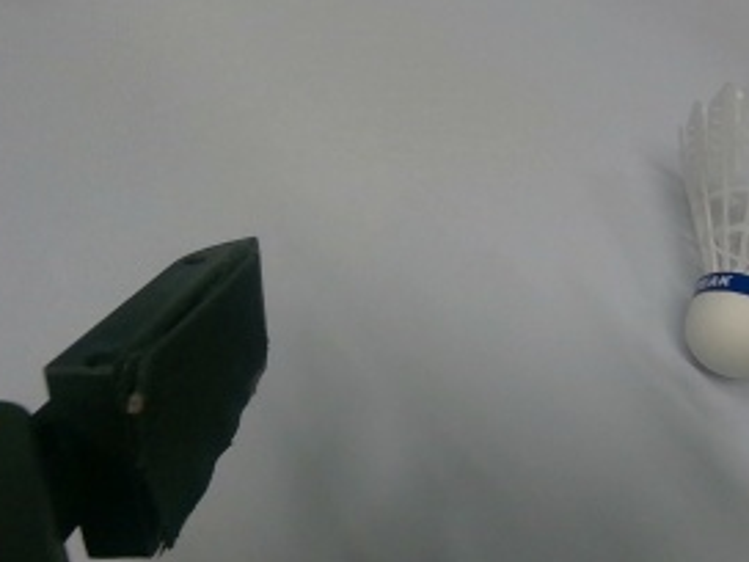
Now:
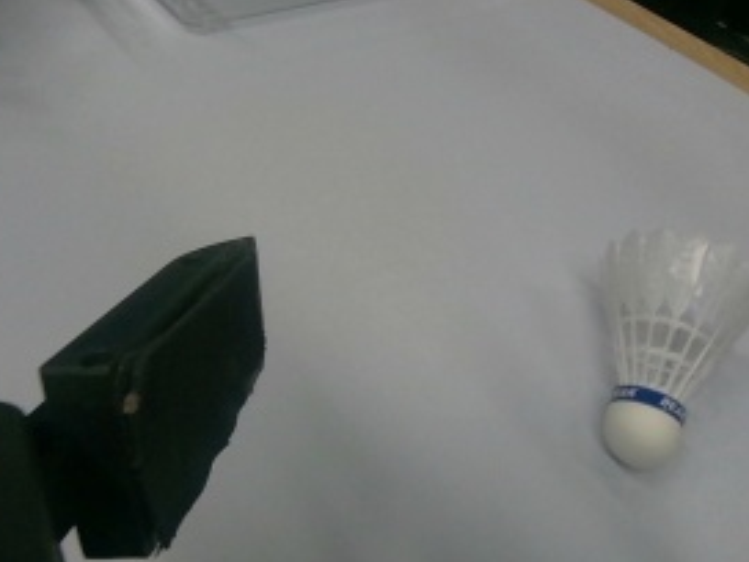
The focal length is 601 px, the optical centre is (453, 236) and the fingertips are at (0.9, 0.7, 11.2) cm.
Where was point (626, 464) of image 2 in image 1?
[714, 372]
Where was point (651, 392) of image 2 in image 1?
out of view
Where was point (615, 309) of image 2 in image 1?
[701, 185]
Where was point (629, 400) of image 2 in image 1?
[721, 291]
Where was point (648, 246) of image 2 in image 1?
[746, 100]
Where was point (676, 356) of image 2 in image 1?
out of view
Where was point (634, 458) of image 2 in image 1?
[725, 364]
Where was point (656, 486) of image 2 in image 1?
out of view
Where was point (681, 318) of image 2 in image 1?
out of view
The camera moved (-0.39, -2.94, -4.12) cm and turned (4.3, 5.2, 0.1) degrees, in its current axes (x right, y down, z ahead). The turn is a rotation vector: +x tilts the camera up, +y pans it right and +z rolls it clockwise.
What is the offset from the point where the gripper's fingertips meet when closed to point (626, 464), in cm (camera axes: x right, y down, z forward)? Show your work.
In image 1: (714, 372)
Lens distortion: small
With the camera's turn undone = (714, 372) rotated by (-4.3, -5.2, -0.1) degrees = (656, 414)
Shift in y = 414 - 464 = -50 px
Pixels from centre = 414 - 236 = 178 px
Depth = (focal length * move down - pixels from centre * move ahead) / shift = (601 * (-2.94) - 178 * (-4.12)) / (-50) = (-1766.94 - (-733.36)) / (-50) = -1033.58 / (-50) = 20.7 cm
Right of the camera = (x - centre x) * depth / focal length = (626 - 453) * 20.7 / 601 = 6.0 cm
Down from the camera = (y - centre y) * depth / focal length = (464 - 236) * 20.7 / 601 = 7.9 cm
Offset = (right, down, depth) - fingertips = (6.0, 7.9, 20.7) - (0.9, 0.7, 11.2) = (5.1, 7.2, 9.5) cm
Is that point where the fingertips would close? no
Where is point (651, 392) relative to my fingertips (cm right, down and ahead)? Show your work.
In image 1: out of view, so can't triangulate
Depth by eye ~ 20.0 cm
Right of the camera = (x - centre x) * depth / focal length = (651 - 453) * 20.0 / 601 = 6.6 cm
Down from the camera = (y - centre y) * depth / focal length = (392 - 236) * 20.0 / 601 = 5.2 cm
Offset = (right, down, depth) - fingertips = (6.6, 5.2, 20.0) - (0.9, 0.7, 11.2) = (5.7, 4.5, 8.8) cm
Is that point where the fingertips would close? no
